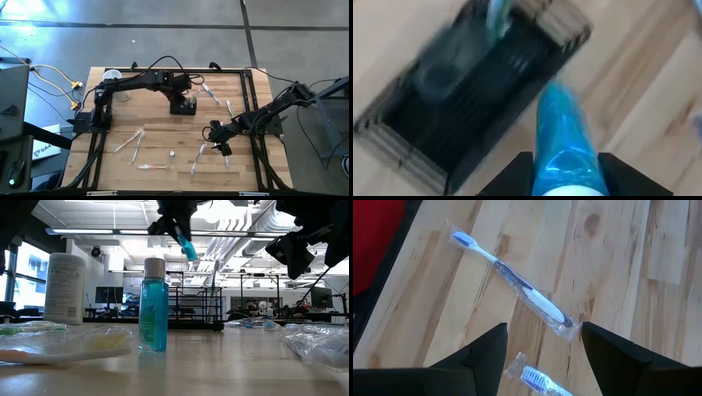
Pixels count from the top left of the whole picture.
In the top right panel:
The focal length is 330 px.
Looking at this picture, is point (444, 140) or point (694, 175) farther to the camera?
point (694, 175)

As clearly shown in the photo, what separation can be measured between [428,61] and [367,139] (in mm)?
125

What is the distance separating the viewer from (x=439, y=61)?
21.4 centimetres

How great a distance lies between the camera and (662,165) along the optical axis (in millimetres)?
340

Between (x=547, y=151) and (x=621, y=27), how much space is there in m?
0.268

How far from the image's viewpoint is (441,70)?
0.215m

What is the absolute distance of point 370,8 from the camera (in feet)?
0.964

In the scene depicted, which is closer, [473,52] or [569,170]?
[569,170]

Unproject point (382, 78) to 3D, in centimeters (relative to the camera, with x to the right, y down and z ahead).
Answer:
(-12.9, -1.7, 29.4)

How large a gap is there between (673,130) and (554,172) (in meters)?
0.297

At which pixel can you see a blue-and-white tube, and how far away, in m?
(564,174), 0.086 m

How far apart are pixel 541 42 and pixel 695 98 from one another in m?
0.179

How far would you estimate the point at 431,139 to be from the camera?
0.290 metres

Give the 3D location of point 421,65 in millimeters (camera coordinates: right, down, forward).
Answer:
(-68, -21, 213)

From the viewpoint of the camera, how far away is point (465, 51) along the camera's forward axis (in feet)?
0.724

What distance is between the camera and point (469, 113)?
293 mm

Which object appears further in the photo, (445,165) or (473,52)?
(445,165)

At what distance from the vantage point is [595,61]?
0.330m
